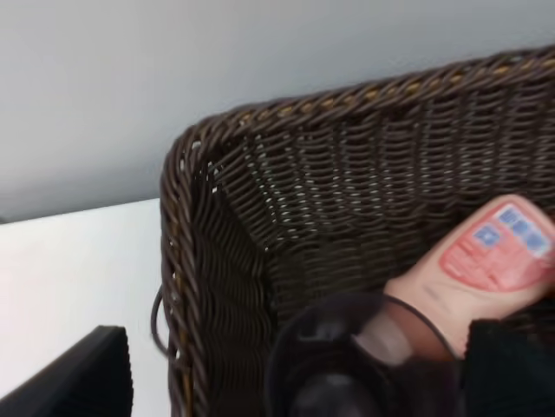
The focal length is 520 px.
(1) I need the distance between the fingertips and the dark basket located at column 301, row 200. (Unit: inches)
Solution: 6.7
